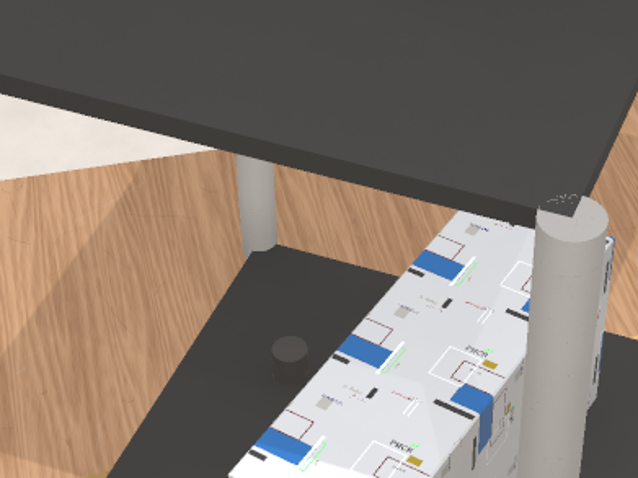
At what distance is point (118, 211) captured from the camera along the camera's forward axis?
2.868 feet

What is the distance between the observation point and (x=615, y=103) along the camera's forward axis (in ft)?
1.45

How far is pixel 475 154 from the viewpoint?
430mm

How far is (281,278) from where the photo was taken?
82.7 cm

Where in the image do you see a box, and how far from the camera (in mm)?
(394, 460), 623 mm

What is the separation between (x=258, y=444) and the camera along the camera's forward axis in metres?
0.63

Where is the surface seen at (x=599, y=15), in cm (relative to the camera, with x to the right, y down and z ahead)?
(7.3, -5.8, 47.0)

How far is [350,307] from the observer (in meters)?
0.81

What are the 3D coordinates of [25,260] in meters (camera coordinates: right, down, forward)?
(-0.136, 0.010, 0.850)

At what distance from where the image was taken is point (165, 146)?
198.7 centimetres

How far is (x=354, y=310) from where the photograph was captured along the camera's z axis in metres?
0.81
